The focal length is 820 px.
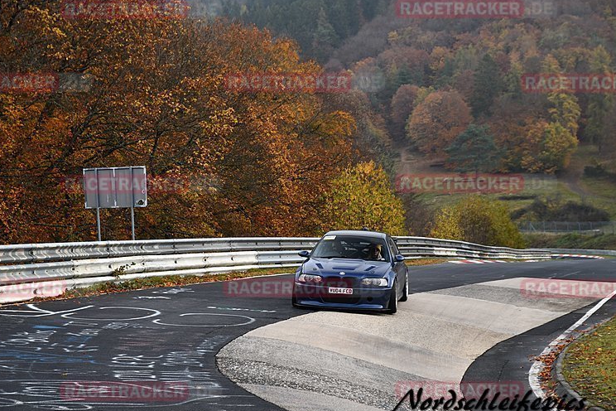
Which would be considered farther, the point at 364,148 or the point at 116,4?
the point at 364,148

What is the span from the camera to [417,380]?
10.7 metres

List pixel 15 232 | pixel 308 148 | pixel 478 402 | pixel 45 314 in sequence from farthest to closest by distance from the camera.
pixel 308 148, pixel 15 232, pixel 45 314, pixel 478 402

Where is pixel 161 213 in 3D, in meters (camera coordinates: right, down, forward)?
(-6.06, 0.32, 33.67)

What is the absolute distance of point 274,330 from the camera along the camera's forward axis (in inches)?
491

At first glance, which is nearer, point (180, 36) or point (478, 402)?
point (478, 402)

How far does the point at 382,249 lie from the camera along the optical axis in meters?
16.2

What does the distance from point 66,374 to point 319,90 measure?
1964 inches

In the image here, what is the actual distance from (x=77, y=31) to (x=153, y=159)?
559cm

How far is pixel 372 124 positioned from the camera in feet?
259

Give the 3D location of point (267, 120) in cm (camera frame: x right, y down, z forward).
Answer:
(-204, -422, 4068)

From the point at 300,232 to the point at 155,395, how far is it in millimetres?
40782

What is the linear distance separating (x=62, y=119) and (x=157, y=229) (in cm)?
681

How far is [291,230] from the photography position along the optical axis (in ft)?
150

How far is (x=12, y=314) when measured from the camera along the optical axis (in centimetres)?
1336

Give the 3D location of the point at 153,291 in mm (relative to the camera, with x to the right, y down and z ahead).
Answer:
(-3326, 1846, 17602)

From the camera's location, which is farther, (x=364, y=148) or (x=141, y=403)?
(x=364, y=148)

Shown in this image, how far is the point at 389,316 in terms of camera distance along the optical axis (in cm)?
1512

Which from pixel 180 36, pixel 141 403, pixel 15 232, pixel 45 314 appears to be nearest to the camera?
pixel 141 403

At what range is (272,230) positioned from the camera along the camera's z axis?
43.4 metres

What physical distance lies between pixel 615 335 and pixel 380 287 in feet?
13.6

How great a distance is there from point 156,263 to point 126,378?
1138 centimetres

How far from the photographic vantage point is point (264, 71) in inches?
2050
